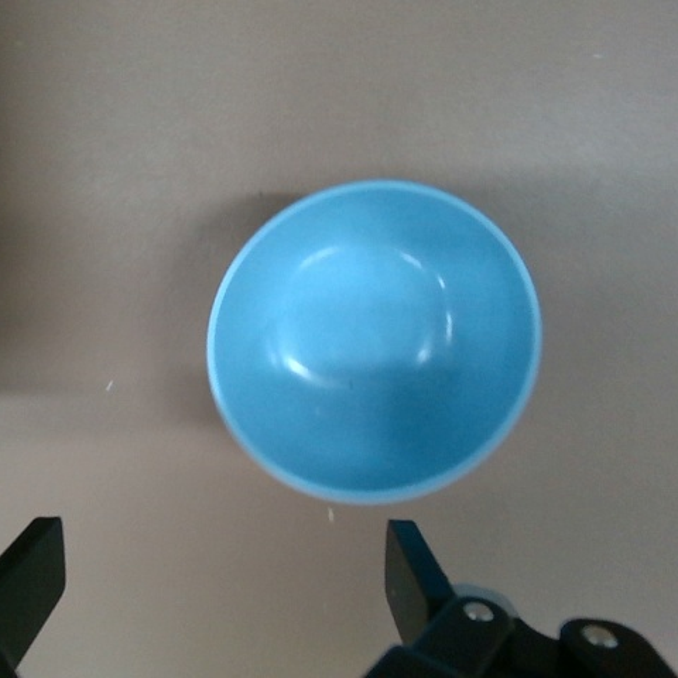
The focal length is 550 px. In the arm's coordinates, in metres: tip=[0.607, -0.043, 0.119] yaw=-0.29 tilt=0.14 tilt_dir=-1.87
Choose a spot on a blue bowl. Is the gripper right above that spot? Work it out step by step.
Blue bowl: pixel (375, 331)
Where the gripper would land: (238, 412)
Offset right in the image ≈ 0.066 m
Offset up in the image ≈ 0.044 m
Image right, in the arm's axes = (cos(yaw), sin(yaw)) = (cos(-0.29), sin(-0.29)) = (0.958, -0.286)
Image up, in the arm's axes = (-sin(yaw), cos(yaw)) = (0.286, 0.958)
Move = offset right × image right + offset up × image up = 0.066 × (0.958, -0.286) + 0.044 × (0.286, 0.958) = (0.076, 0.023) m
Goal = tip + move = (0.607, -0.043) + (0.076, 0.023) = (0.683, -0.020) m
Length of the move = √(0.076² + 0.023²) = 0.079 m
Lined up (within 0.02 m)? 0.079 ≥ 0.02, so no
